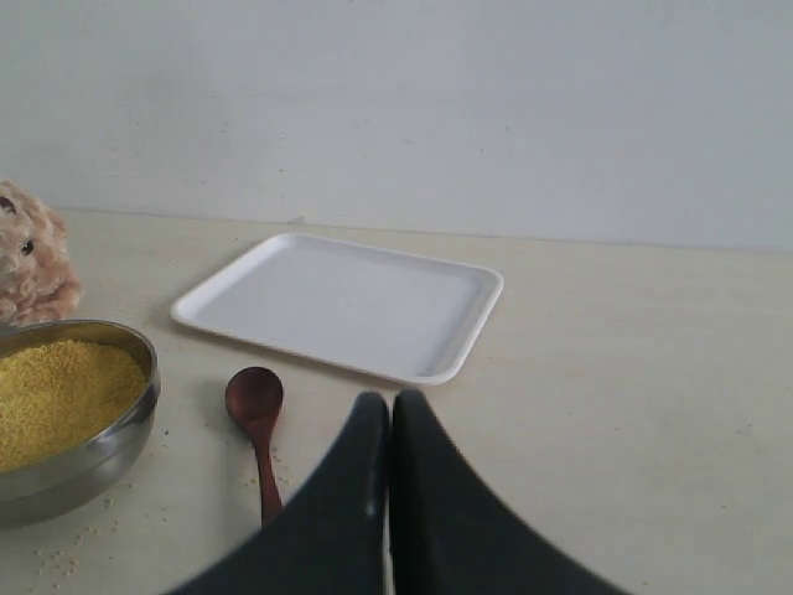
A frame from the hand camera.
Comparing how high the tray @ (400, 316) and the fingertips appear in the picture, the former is higher.
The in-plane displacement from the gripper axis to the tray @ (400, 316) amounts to 1.1 centimetres right and 15.0 centimetres down.
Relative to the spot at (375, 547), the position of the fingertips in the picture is higher.
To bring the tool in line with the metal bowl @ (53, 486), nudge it left.
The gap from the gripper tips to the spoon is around 32.8 centimetres.
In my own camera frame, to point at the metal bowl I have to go down.
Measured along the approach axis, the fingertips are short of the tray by 38.3 centimetres.
